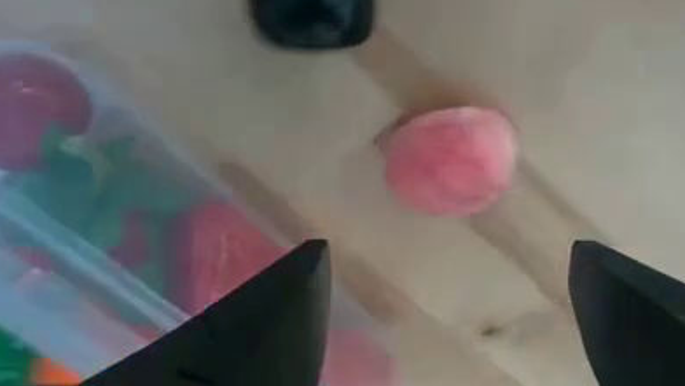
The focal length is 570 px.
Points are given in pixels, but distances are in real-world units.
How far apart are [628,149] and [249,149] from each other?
0.307 ft

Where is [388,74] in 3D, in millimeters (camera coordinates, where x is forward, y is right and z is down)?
(127, 11, -27)

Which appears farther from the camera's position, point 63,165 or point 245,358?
point 63,165

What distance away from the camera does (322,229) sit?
16.1 cm

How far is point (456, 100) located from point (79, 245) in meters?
0.108

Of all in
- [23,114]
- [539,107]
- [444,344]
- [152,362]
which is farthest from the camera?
[444,344]

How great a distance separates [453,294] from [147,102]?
0.324 feet

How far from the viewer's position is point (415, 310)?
17.5cm

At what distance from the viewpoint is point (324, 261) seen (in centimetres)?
9.8

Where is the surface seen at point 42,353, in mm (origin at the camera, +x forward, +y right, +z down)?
(174, -84, 46)

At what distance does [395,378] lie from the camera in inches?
7.72

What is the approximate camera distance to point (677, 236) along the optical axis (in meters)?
0.139

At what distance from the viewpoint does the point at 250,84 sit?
136 millimetres

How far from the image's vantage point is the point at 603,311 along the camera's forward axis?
8.8cm

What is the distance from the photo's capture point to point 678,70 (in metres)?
0.113

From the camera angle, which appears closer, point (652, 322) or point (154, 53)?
point (652, 322)

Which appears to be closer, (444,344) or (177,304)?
(177,304)

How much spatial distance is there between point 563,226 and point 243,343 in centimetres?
10.4

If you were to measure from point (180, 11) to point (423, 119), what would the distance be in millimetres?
59

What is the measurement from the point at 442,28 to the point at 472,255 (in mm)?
67

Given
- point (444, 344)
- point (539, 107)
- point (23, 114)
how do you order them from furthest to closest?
point (444, 344) > point (23, 114) > point (539, 107)

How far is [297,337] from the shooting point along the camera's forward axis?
8.3 centimetres

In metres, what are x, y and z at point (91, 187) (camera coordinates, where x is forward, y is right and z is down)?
(0.154, -0.064, -0.002)
